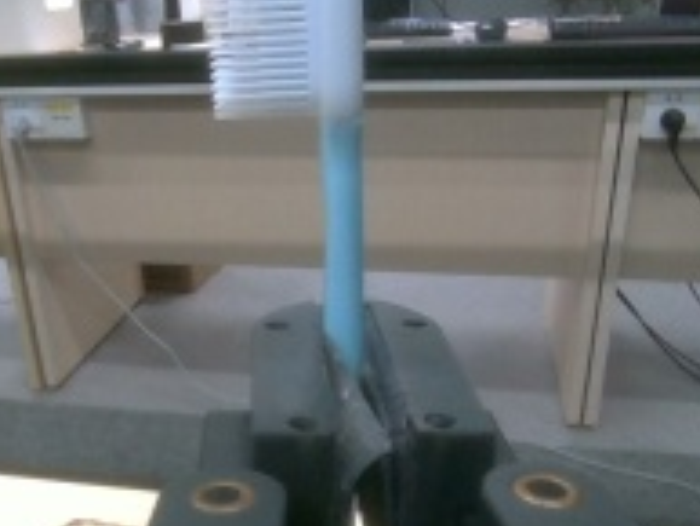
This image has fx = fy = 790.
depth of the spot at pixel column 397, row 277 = 2.35 m
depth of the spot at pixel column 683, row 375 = 1.82 m
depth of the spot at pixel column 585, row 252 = 1.49 m
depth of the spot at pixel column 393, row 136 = 1.42 m
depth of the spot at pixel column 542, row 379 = 1.81 m
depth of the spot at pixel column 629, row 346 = 1.95 m
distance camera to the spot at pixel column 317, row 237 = 1.50 m
